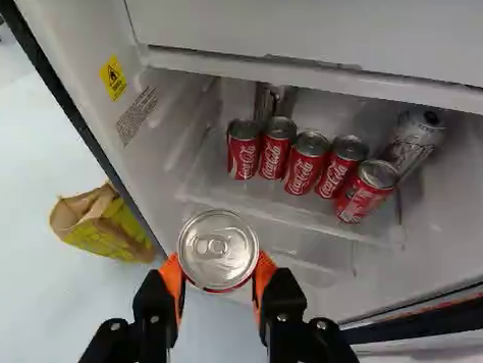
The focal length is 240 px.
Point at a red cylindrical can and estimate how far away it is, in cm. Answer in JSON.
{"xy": [307, 157], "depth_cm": 37.5}
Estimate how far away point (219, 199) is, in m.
0.426
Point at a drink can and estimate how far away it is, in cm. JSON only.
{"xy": [373, 183], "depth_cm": 33.3}
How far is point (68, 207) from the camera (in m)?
0.630
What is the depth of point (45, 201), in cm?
94.9
